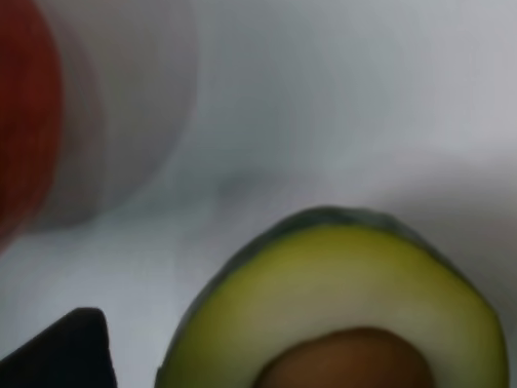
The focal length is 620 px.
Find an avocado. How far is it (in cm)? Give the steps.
Location: (335, 274)
Endpoints: (188, 310), (493, 310)
Apparent span = 493 - 188 = 305 px
Actual span ≈ 5.7 cm
Distance from the camera = focal length × actual span / apparent span = 620 × 5.7 / 305 = 11.6 cm
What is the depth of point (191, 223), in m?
0.153
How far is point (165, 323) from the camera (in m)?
0.160
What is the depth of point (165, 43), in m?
0.142
